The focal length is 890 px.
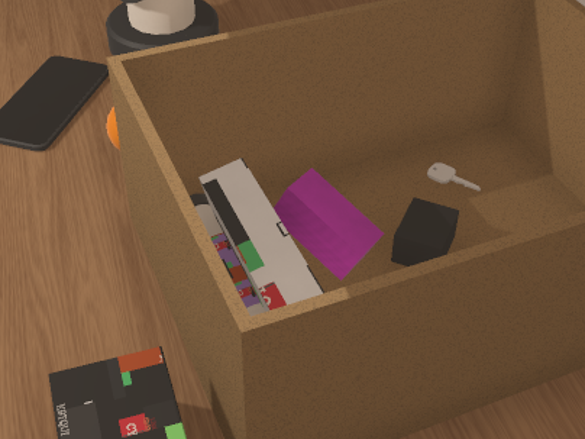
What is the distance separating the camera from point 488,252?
21.09 inches

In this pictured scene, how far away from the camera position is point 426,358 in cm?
58.3

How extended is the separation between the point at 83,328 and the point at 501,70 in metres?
0.464

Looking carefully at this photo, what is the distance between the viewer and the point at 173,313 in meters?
0.715

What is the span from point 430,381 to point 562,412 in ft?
0.396

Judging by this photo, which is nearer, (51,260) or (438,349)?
(438,349)

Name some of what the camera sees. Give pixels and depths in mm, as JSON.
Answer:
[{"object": "key", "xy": [448, 176], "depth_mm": 843}, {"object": "phone", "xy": [45, 103], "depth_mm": 921}, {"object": "block", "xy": [424, 232], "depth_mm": 745}]

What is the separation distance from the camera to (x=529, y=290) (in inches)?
22.87

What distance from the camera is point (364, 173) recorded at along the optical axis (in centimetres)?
85.0

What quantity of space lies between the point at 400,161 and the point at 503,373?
28.4cm

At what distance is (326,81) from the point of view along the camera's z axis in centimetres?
78.3

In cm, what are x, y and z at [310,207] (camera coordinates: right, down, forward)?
(1.4, -0.9, 67.5)

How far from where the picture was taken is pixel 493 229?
79.4cm

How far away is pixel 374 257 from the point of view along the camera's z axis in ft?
2.517

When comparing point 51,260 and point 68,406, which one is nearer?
point 68,406

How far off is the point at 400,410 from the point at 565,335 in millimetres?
134

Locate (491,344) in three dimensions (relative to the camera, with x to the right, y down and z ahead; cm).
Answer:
(13.6, 8.5, 60.5)
